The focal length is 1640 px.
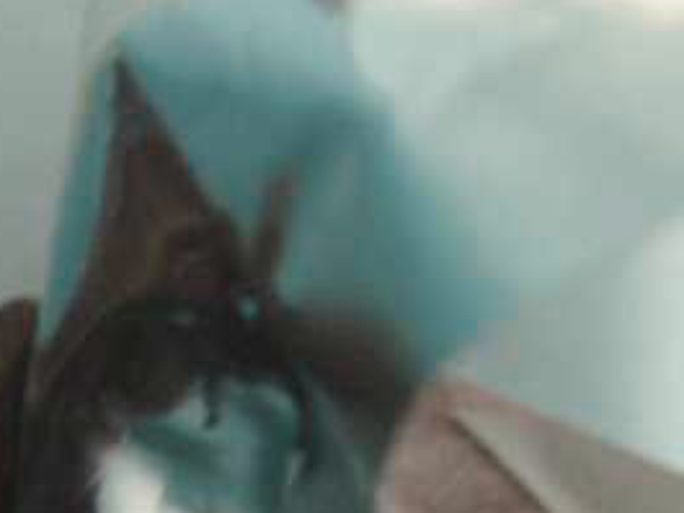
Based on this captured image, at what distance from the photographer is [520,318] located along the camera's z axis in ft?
0.63

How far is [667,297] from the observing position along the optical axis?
19.5 centimetres

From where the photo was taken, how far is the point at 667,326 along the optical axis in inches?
7.61

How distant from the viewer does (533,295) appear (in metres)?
0.19
